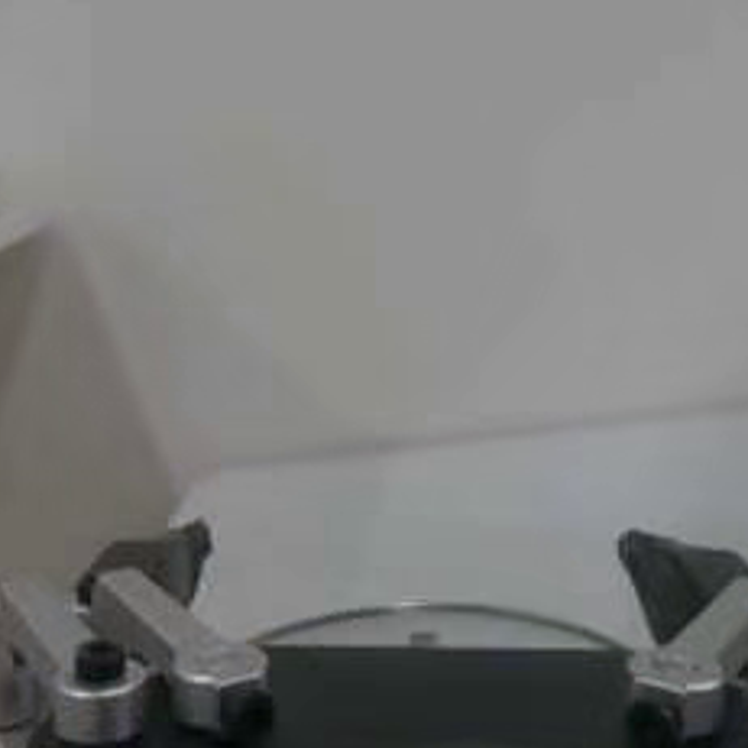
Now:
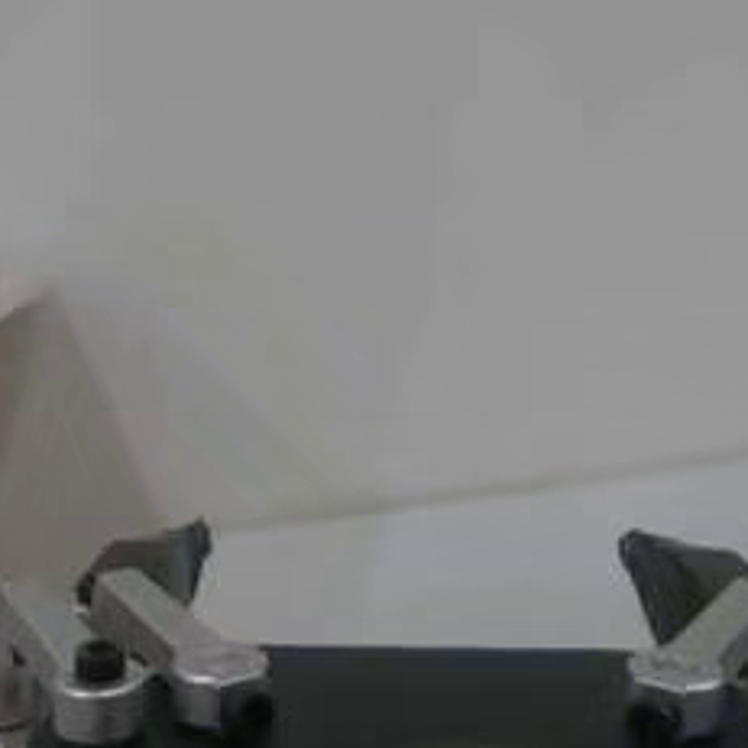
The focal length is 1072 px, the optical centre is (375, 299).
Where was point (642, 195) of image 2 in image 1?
[653, 140]
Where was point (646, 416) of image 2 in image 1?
[649, 362]
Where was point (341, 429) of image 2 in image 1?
[344, 367]
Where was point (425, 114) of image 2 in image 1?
[437, 52]
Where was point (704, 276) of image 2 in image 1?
[712, 223]
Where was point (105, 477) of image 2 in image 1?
[108, 409]
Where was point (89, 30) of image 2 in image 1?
out of view
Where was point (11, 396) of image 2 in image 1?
[16, 326]
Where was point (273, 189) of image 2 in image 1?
[283, 124]
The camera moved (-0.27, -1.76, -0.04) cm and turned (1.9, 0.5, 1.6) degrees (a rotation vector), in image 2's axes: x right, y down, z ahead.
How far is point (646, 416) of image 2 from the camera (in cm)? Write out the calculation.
In image 1: (649, 362)
Lens distortion: small
Without the rotation = (649, 362) rotated by (-1.9, -0.5, -1.6) degrees = (642, 390)
Parallax in y = 390 - 416 = -26 px
Pixels from centre = 390 - 299 = 91 px
Depth = (focal length * move down - pixels from centre * move ahead) / parallax = (1072 * (-1.76) - 91 * (-0.04)) / (-26) = (-1886.72 - (-3.64)) / (-26) = -1883.08 / (-26) = 72.4 cm
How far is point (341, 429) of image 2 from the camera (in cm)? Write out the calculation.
In image 1: (344, 367)
Lens distortion: small
Without the rotation = (344, 367) rotated by (-1.9, -0.5, -1.6) degrees = (337, 404)
Parallax in y = 404 - 429 = -25 px
Pixels from centre = 404 - 299 = 105 px
Depth = (focal length * move down - pixels from centre * move ahead) / parallax = (1072 * (-1.76) - 105 * (-0.04)) / (-25) = (-1886.72 - (-4.2)) / (-25) = -1882.52 / (-25) = 75.3 cm
